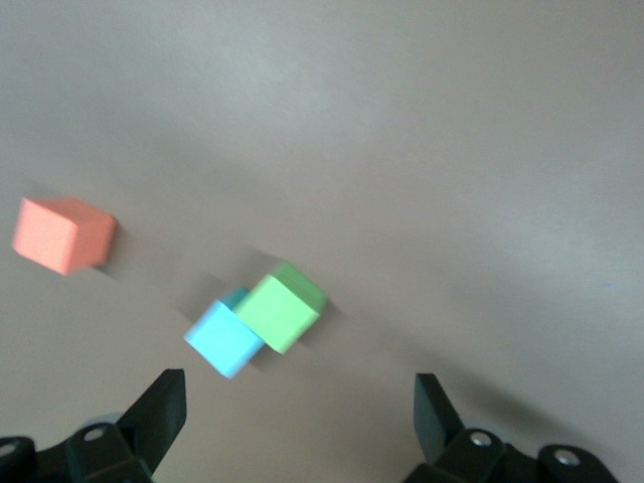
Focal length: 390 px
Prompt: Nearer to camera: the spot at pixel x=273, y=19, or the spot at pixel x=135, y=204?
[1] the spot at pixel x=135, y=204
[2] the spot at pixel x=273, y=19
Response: 2

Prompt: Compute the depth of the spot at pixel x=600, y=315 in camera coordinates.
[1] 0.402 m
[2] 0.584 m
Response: 1

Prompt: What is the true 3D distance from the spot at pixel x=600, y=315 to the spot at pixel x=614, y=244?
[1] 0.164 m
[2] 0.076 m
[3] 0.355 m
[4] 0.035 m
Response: 2

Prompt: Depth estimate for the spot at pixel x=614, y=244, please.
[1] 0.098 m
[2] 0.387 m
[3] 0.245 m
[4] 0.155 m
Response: 2

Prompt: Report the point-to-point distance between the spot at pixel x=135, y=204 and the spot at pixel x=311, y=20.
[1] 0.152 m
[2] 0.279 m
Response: 2

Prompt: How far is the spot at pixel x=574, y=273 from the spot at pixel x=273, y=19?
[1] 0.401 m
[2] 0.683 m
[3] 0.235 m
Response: 1

